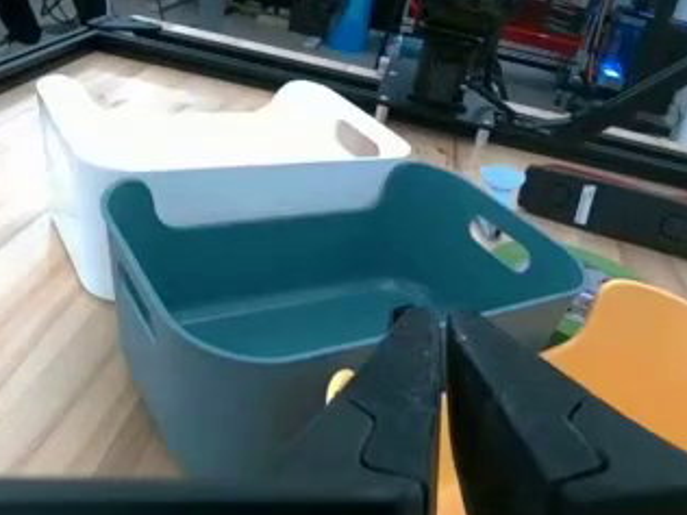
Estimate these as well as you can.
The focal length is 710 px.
### Give me the range from the camera to the surface at (18, 1). (in mm) A rough figure will do.
About 3014 mm from the camera.

### how far the surface at (55, 444) from the surface at (231, 142)
(in mm) A rough figure will do.
Close to 268 mm.

### Tell me how far into the scene the surface at (548, 379) sits, measured from the camera. (in mm) A rough figure will do.
Looks like 78 mm.

### Compare the depth of the surface at (194, 109) and the surface at (383, 311); which is closer to the camera?
I'd say the surface at (383, 311).

### Please tell me the depth of the surface at (231, 142) as seen from the camera. (in mm) A rough figure will do.
I'd say 506 mm.

### The surface at (55, 444) closer than 160 mm to the lens?
No.

